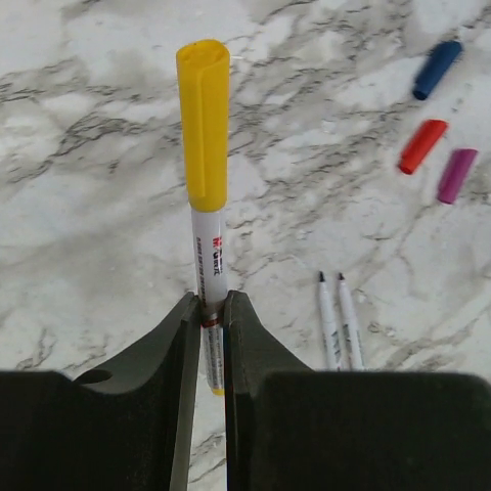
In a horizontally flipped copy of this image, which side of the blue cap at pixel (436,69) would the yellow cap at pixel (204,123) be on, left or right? right
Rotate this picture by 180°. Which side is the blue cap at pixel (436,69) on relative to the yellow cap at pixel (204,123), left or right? left
